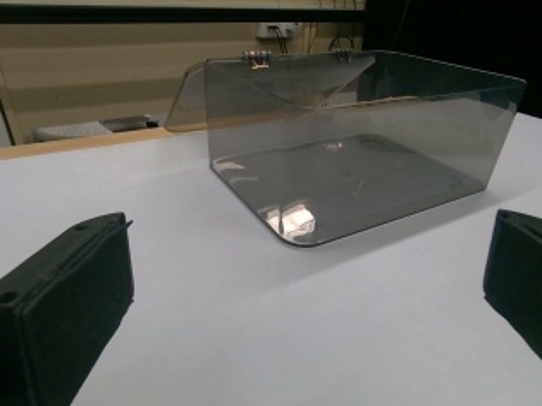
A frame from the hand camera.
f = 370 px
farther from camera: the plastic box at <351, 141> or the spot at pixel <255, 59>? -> The spot at pixel <255, 59> is the farther one.
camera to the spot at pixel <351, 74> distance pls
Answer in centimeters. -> It's 42.1 centimeters away.
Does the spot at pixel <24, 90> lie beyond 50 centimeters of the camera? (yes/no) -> yes
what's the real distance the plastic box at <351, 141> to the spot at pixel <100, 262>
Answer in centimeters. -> Approximately 18.3 centimeters.
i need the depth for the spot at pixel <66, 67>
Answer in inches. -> The depth is 48.3 inches.
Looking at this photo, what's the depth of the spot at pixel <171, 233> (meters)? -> About 0.267 meters from the camera.
